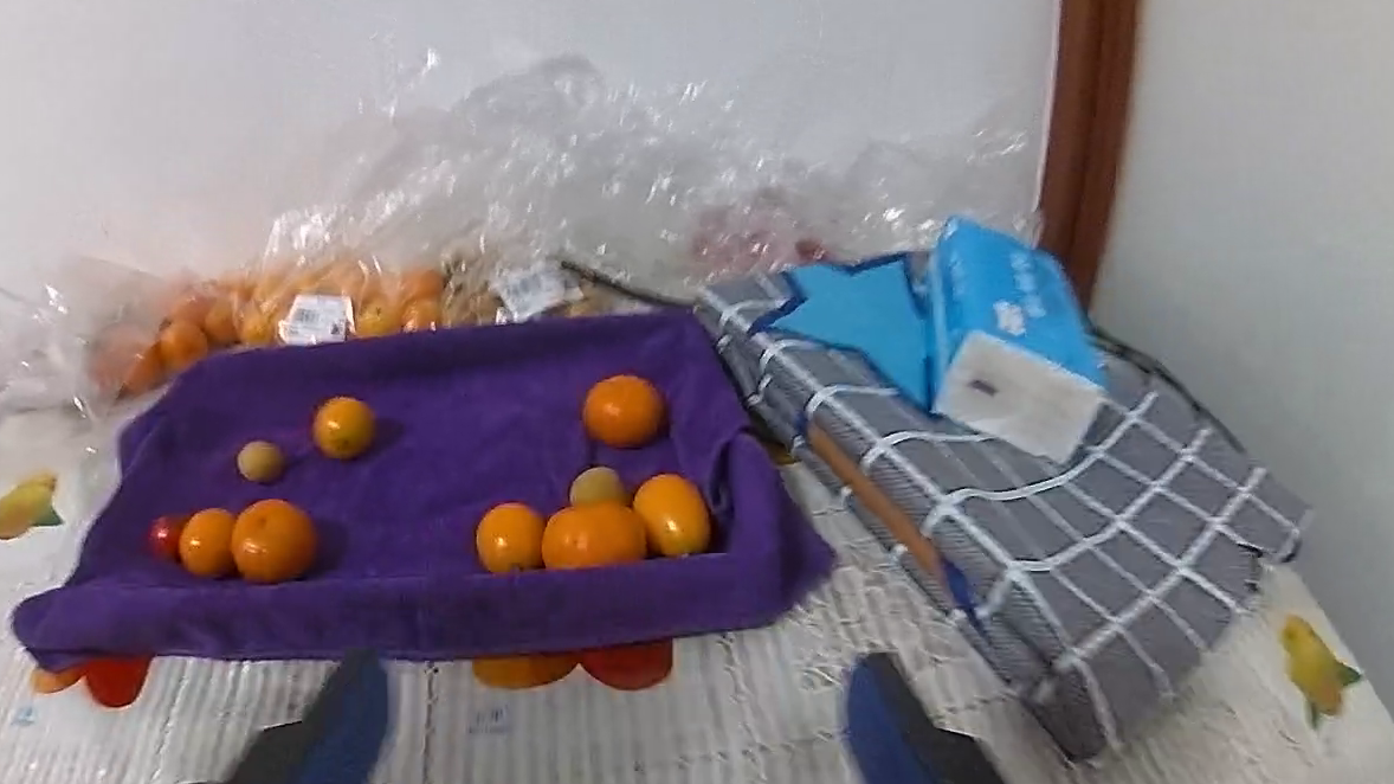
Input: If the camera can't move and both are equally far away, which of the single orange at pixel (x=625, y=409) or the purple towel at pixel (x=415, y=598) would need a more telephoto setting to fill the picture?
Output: The single orange
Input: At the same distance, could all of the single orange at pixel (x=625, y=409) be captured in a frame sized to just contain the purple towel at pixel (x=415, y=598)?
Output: Yes
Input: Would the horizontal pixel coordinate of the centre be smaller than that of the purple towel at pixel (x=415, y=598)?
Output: No
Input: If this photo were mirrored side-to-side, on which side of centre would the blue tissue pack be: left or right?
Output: Left
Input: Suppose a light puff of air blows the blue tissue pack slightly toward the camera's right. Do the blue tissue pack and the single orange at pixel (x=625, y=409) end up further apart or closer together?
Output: Further apart
